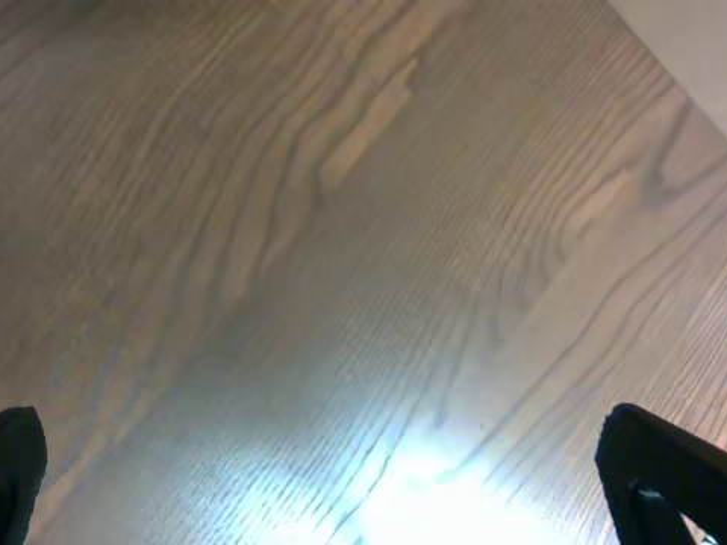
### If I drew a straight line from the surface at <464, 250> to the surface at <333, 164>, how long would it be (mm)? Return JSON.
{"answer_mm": 119}

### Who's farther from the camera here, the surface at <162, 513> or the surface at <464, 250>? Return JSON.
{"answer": "surface at <464, 250>"}

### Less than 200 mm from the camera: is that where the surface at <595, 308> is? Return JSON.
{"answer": false}

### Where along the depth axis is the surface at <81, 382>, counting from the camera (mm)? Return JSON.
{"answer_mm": 310}

